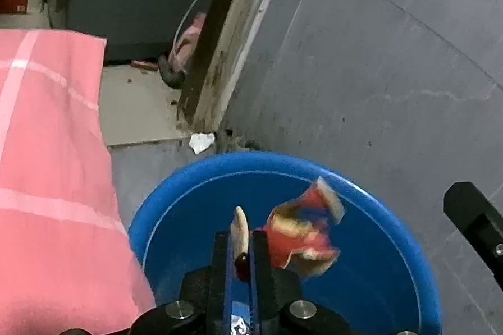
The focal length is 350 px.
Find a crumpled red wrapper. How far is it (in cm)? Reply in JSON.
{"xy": [301, 238], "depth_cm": 12.1}
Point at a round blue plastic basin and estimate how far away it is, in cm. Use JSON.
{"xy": [414, 269], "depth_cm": 27.8}
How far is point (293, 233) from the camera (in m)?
0.123
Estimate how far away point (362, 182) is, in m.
0.681
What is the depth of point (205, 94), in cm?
91.1
